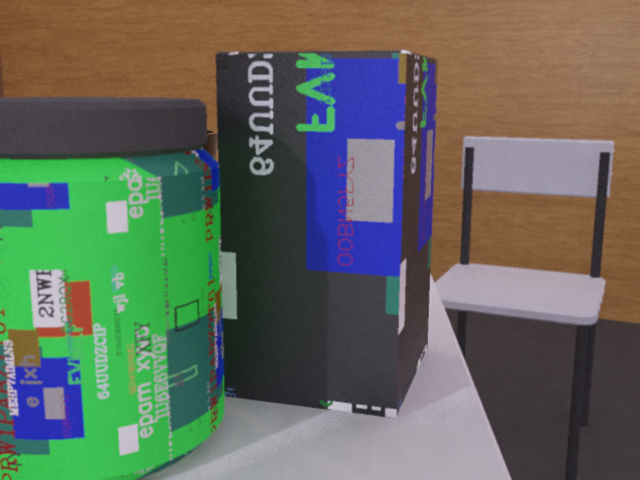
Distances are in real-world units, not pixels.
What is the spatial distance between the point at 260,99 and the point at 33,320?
10.3 centimetres

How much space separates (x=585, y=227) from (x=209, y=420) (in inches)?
126.70

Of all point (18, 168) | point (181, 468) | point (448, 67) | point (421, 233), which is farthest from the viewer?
point (448, 67)

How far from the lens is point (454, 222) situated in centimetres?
345.0

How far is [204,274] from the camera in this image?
0.724 feet

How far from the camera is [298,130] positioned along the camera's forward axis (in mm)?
247

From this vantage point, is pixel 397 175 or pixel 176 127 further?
pixel 397 175

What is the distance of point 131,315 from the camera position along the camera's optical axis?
0.659 feet

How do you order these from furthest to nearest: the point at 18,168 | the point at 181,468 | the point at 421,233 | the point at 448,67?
the point at 448,67, the point at 421,233, the point at 181,468, the point at 18,168

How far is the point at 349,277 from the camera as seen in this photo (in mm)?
252

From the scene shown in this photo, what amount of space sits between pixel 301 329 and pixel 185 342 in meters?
0.056

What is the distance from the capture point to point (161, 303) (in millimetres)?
206

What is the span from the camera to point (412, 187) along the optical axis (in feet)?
0.852

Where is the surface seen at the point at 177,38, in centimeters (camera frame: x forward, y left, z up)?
(386.5, 74.3, 105.1)

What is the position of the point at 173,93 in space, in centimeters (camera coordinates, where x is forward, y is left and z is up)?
(393.7, 77.8, 77.8)

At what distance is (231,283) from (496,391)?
92.52 inches

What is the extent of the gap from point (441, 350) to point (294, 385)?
8.6 centimetres

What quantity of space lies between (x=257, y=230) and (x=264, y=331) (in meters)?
0.037

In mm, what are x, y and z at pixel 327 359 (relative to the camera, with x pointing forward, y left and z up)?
(260, -3, -42)

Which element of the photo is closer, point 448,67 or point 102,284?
point 102,284

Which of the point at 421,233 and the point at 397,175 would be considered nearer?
the point at 397,175

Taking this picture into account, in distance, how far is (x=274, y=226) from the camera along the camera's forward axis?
256 mm

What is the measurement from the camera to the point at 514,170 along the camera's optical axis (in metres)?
2.179
